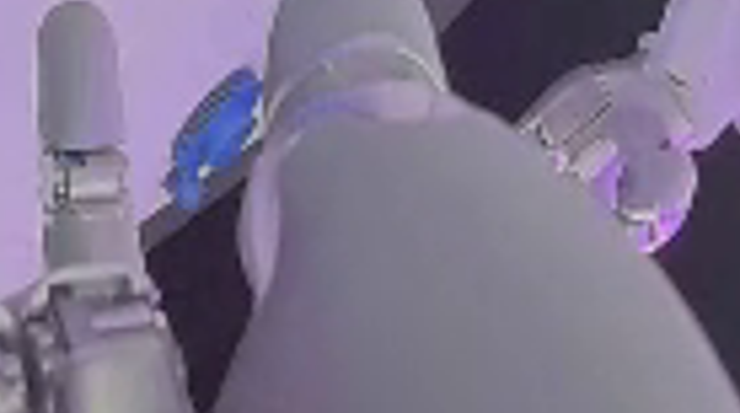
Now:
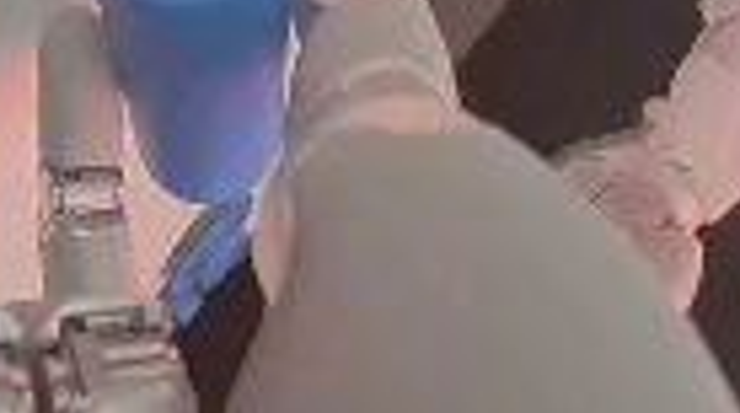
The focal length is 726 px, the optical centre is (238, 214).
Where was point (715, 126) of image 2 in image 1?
[707, 39]
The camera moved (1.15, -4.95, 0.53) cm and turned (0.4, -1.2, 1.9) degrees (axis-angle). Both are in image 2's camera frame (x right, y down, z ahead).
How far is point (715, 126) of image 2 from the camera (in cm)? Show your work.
Same point in image 1: (707, 39)
Lens distortion: too large to triangulate
Estimated depth ≈ 35.2 cm
